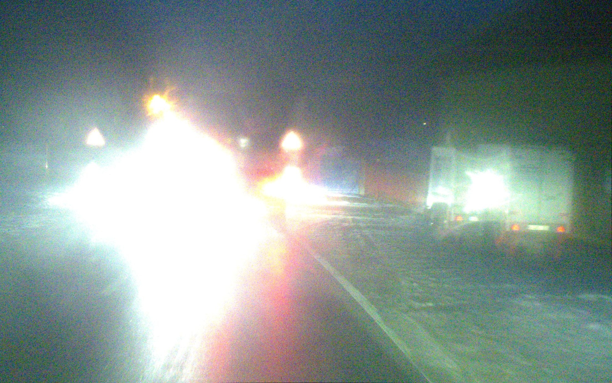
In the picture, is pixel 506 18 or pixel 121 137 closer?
pixel 506 18

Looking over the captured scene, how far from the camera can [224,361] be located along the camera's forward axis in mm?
8860

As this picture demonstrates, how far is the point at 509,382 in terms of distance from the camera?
753 centimetres

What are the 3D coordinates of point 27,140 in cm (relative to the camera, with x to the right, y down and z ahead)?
(-1345, -229, 5312)

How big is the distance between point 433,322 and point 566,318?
1297mm

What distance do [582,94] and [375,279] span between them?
1367 centimetres

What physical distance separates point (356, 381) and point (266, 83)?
45505 millimetres

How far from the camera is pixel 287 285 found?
1447cm

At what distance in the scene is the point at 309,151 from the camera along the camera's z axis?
53.2 metres

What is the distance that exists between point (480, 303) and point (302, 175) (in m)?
40.9

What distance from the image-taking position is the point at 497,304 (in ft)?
40.6

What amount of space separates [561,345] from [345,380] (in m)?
2.14

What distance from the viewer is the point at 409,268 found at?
55.5ft

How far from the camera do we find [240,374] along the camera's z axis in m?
8.44

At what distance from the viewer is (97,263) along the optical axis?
5234 cm

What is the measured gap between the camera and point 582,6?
1076 inches

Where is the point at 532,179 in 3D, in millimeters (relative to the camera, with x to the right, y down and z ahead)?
(5391, -193, 25763)

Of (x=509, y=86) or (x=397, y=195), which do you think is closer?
(x=509, y=86)

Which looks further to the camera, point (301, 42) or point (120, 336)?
point (301, 42)

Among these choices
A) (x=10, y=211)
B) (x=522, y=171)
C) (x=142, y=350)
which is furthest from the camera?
(x=10, y=211)

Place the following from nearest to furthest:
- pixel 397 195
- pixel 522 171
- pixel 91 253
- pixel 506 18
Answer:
pixel 522 171 → pixel 506 18 → pixel 397 195 → pixel 91 253

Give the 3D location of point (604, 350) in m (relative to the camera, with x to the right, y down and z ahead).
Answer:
(2.40, 1.29, 8.70)

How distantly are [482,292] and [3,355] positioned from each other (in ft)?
22.6
